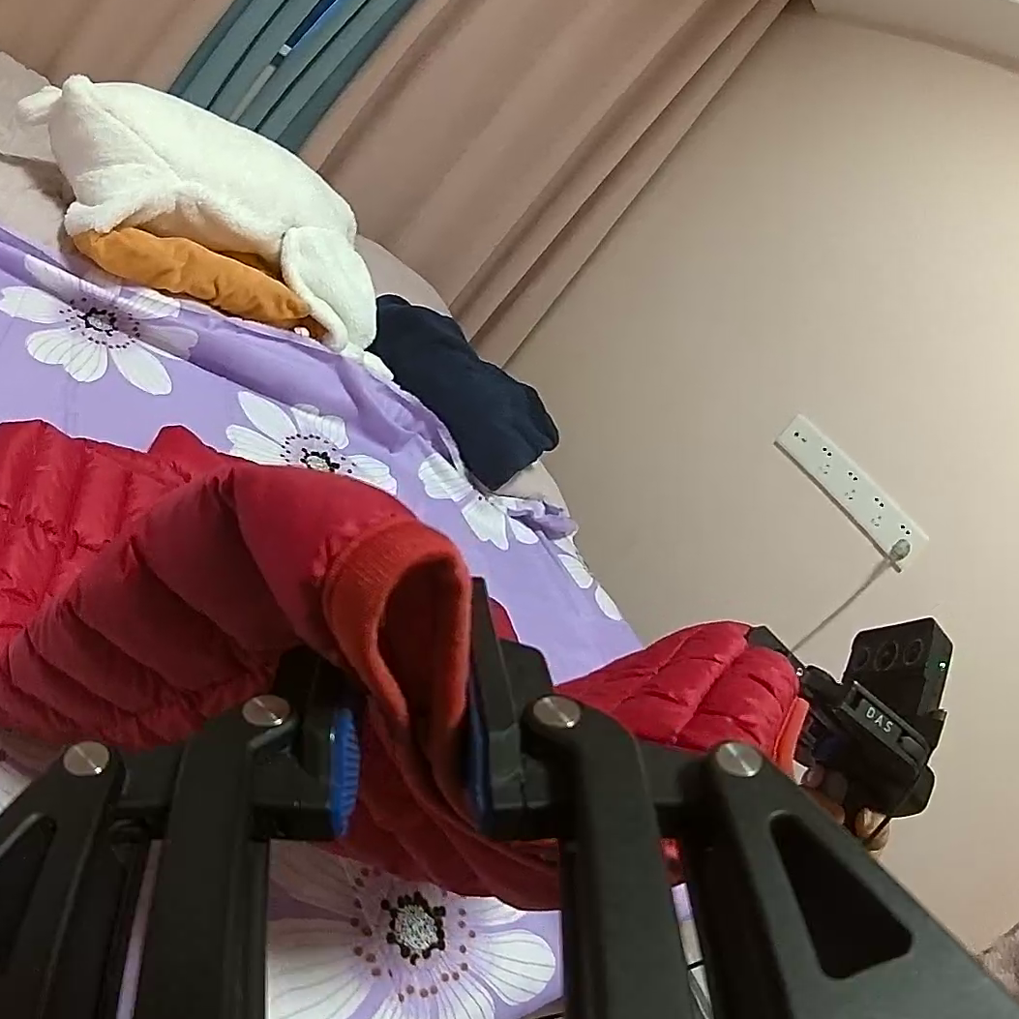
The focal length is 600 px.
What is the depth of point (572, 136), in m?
1.511
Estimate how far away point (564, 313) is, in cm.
181.1
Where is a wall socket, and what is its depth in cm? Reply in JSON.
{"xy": [854, 484], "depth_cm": 101.2}
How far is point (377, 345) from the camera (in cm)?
88.7
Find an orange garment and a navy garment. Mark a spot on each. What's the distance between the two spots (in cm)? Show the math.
Orange garment: at (200, 274), depth ≈ 64.4 cm
Navy garment: at (457, 397), depth ≈ 86.9 cm
Offset across the image ≈ 33.4 cm
Depth offset = 86.9 − 64.4 = 22.5 cm
Distance = √(offset across the image² + depth offset²) = √(33.4² + 22.5²) = 40.3 cm
